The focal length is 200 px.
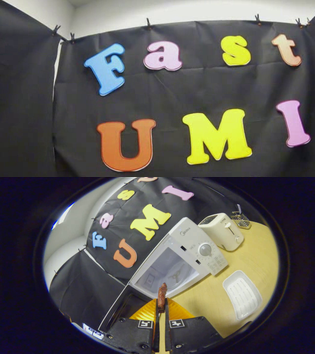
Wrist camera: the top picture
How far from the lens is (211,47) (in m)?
1.10

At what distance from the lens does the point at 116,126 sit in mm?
941

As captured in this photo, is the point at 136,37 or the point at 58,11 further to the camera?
the point at 58,11

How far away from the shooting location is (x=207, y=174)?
796 mm

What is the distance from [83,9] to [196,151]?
1991 mm

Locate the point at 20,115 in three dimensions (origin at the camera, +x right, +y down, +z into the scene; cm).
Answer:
(-64.9, 11.2, 74.4)

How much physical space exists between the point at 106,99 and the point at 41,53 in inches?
19.96

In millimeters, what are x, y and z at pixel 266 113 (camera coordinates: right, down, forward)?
(567, 127, 887)

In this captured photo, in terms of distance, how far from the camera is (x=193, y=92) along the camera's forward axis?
998 millimetres

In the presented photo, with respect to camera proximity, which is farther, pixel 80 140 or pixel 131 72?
pixel 131 72

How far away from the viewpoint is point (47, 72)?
967 mm

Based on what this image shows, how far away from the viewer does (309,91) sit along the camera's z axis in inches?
34.73

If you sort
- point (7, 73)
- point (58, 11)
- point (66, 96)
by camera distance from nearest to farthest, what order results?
point (7, 73) → point (66, 96) → point (58, 11)

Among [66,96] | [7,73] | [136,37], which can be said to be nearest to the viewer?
[7,73]

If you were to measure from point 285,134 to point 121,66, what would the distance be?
0.98 metres

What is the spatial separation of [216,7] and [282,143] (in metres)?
1.25

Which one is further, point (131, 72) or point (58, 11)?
point (58, 11)

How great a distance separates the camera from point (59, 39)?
1.12 m

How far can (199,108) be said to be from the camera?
0.96 meters

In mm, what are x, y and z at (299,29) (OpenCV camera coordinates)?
(1004, -547, 1072)

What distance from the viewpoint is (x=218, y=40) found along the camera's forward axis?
3.652ft

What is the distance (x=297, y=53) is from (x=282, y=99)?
42.5 cm

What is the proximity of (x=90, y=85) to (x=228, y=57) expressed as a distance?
80.5 cm
